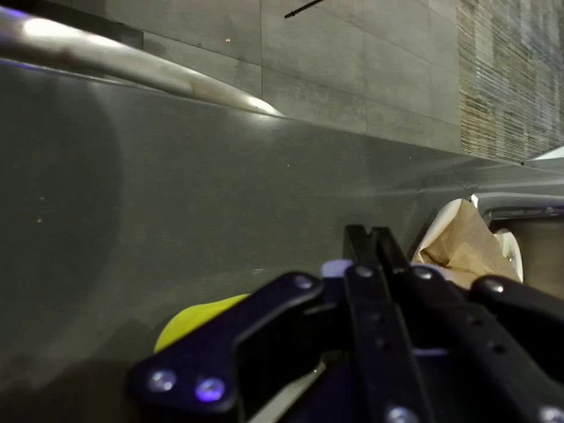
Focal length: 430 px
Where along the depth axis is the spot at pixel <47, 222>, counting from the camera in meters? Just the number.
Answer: 0.21
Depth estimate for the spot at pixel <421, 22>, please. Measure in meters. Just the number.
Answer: 2.22
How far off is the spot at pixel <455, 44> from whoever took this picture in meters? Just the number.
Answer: 2.50
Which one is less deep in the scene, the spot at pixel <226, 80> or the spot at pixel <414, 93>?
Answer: spot at pixel <226, 80>
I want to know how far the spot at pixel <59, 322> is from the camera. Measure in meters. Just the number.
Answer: 0.21
